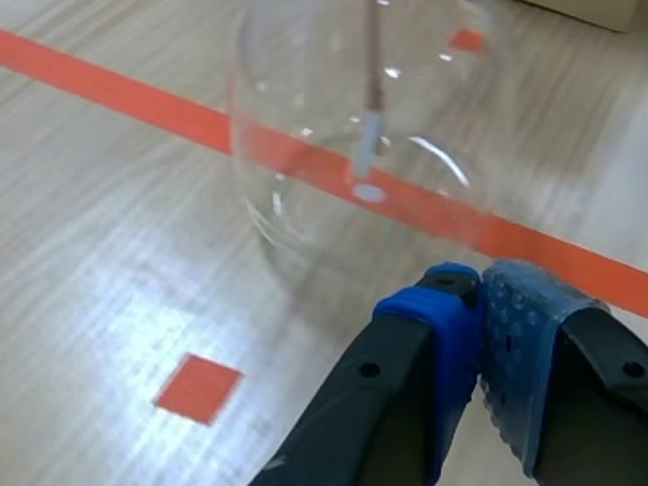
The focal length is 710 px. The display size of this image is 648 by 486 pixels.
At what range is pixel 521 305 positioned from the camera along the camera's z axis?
10.9 cm

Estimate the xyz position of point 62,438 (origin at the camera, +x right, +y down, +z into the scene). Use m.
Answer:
(-0.076, 0.057, 0.216)

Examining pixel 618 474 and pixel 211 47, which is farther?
pixel 211 47

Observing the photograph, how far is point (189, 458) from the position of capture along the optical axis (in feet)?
0.686

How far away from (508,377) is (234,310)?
0.140 m

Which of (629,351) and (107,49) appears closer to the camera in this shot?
(629,351)

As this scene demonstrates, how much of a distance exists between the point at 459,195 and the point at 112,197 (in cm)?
13.1

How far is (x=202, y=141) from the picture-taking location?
298mm

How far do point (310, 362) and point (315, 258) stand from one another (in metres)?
0.042

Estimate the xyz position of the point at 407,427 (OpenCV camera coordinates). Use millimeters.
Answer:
(11, 25, 95)

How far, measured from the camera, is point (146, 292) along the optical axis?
0.249m

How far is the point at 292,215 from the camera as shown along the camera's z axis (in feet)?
0.874

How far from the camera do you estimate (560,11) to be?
350 millimetres

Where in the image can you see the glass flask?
[366,128]

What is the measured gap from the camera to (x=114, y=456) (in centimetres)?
21.1

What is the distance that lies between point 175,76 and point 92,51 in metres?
0.043

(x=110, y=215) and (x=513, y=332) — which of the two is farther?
(x=110, y=215)

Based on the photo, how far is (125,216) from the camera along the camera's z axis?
0.893 ft
